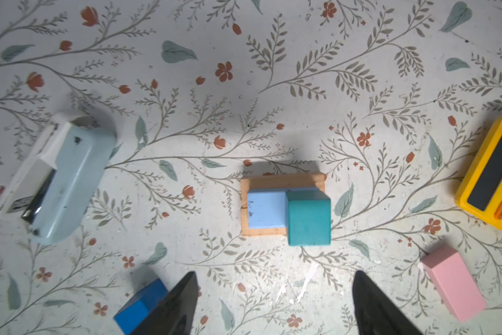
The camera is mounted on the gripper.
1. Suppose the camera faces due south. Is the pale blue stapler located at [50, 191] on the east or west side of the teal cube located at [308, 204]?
east
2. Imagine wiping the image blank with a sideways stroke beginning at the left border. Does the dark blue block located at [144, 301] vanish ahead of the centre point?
yes
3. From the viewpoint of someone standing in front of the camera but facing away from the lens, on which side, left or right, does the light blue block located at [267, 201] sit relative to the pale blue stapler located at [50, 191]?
right
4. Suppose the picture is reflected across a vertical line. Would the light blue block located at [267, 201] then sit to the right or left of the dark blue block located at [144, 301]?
left
